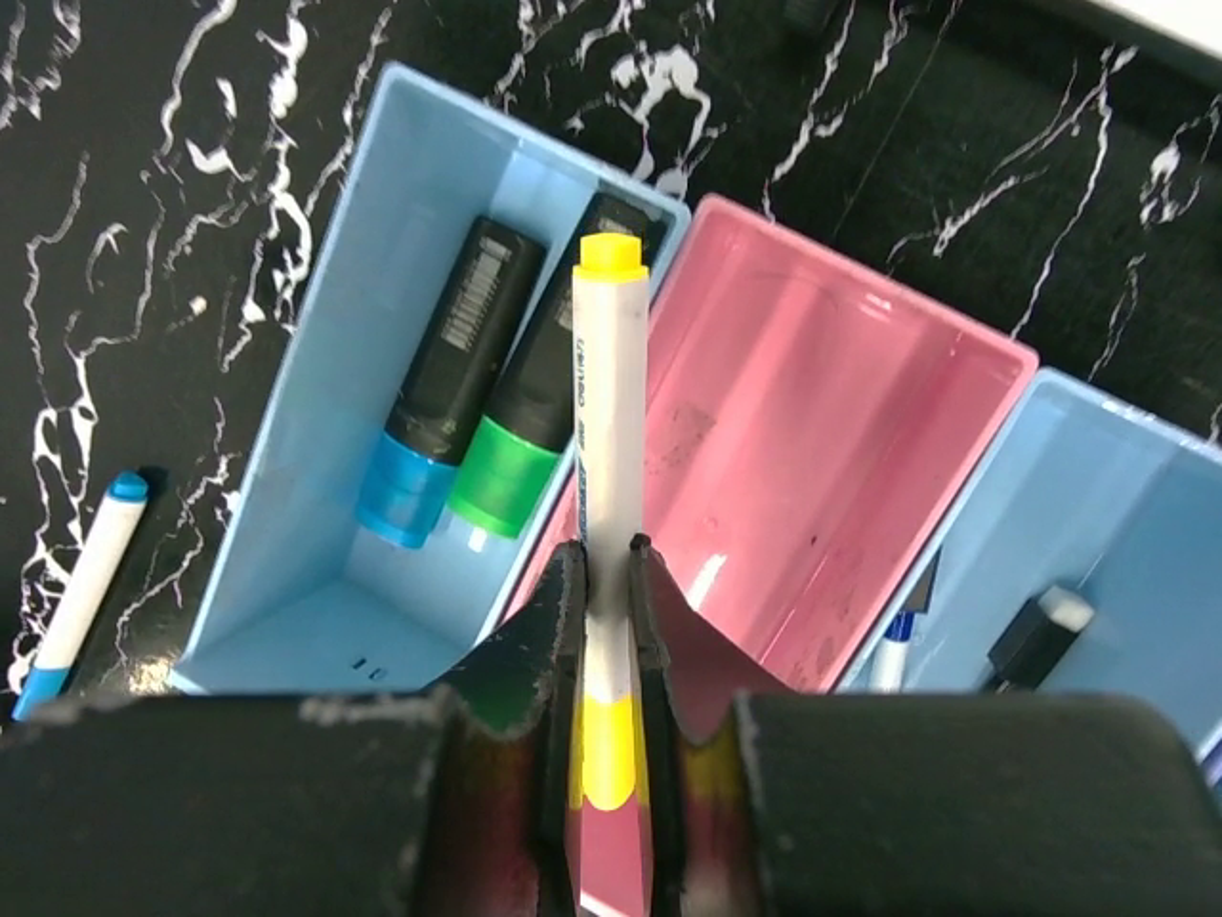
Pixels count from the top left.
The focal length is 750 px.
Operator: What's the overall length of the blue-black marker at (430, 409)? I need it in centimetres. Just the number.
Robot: 10.4
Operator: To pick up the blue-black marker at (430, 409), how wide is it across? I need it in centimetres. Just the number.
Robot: 2.5
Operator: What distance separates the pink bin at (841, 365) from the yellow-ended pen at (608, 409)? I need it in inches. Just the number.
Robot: 4.5
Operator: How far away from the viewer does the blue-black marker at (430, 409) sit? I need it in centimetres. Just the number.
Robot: 22.8
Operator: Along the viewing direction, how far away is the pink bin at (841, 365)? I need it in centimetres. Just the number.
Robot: 21.9
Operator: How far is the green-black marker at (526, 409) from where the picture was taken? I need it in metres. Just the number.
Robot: 0.220
